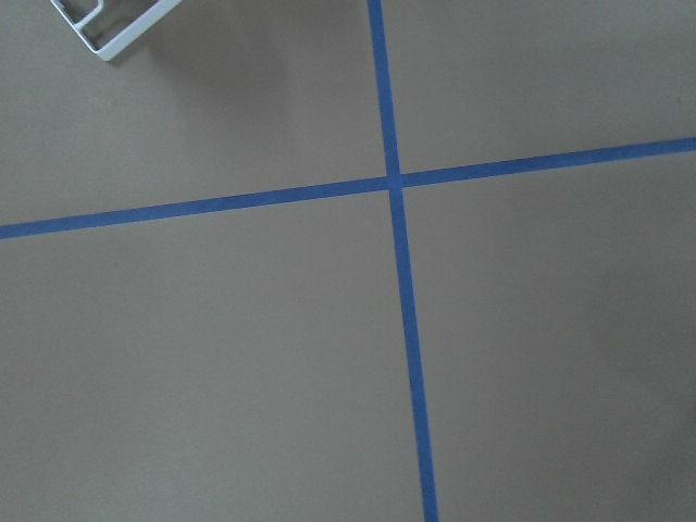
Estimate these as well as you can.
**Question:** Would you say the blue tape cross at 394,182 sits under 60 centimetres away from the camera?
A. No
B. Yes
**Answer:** B

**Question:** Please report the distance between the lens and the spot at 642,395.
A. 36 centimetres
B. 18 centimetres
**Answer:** A

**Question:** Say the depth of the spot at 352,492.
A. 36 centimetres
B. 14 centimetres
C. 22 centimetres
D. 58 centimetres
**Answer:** A

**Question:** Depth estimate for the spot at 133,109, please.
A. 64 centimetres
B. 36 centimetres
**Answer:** B

